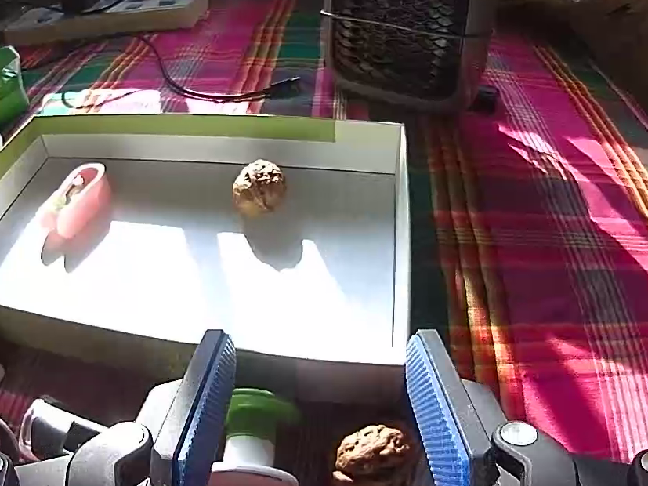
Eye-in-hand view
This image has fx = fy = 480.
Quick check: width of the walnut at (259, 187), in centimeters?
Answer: 2.6 cm.
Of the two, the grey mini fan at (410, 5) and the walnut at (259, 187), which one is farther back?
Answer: The grey mini fan.
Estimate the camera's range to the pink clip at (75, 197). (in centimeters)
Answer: 24.3 cm.
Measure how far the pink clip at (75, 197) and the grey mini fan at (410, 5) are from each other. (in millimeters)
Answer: 231 mm.
